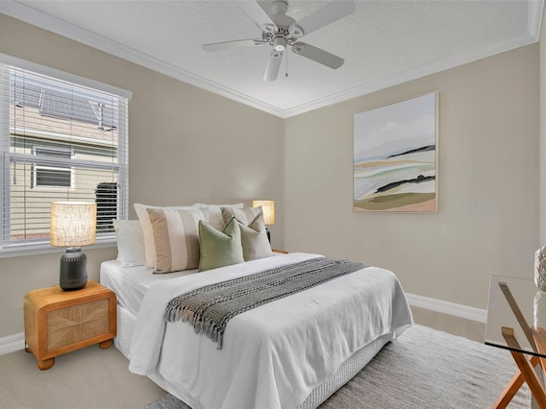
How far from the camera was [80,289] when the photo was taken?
226 cm

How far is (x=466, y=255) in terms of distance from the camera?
2996 mm

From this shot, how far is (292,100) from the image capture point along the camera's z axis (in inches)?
165

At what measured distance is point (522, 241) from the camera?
2674 mm

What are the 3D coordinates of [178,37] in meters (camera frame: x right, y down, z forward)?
(-0.87, -1.53, 2.68)

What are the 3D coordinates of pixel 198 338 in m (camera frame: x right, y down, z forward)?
(-0.38, 0.68, 1.49)

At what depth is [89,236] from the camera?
2.21m

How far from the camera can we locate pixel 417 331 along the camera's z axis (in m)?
2.65

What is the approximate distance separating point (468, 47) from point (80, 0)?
340 centimetres

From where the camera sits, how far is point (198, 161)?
3578 millimetres

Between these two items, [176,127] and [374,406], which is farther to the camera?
[176,127]

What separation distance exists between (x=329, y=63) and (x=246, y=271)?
1.75 meters

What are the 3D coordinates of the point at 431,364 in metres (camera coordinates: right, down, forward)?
(1.14, 1.16, 2.12)

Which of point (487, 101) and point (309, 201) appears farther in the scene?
point (309, 201)

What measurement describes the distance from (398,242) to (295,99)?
237cm

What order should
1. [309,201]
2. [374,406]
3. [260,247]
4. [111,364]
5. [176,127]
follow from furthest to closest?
[309,201] → [176,127] → [260,247] → [111,364] → [374,406]

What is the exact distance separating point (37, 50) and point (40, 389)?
254cm

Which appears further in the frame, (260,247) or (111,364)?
(260,247)

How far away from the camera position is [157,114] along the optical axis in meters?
3.18

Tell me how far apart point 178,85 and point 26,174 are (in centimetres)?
176

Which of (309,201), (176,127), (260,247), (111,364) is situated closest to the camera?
(111,364)

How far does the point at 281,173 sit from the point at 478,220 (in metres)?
2.70

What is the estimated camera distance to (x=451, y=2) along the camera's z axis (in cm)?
220
